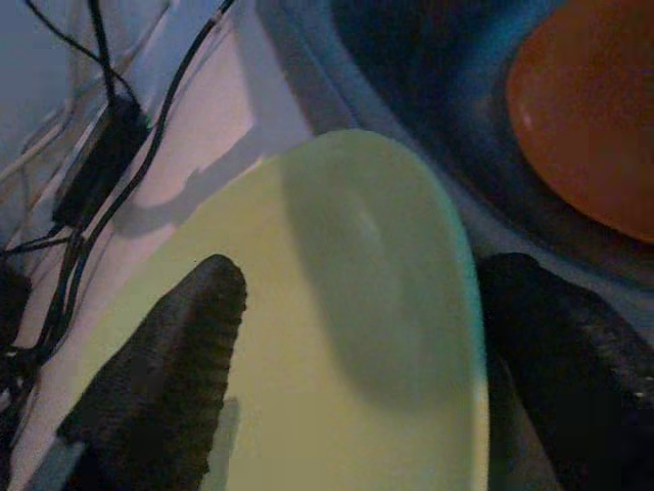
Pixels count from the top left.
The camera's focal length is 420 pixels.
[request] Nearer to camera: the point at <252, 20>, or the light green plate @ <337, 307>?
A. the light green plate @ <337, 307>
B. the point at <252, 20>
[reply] A
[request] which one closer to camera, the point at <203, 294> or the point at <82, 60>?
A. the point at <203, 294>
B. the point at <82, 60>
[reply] A
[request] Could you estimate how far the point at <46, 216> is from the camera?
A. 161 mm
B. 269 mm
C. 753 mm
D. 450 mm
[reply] D
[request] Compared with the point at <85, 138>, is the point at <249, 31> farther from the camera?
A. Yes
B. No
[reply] B
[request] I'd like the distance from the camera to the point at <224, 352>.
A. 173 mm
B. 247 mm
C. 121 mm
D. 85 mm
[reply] D
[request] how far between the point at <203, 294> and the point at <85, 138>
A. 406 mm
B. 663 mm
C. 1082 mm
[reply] A
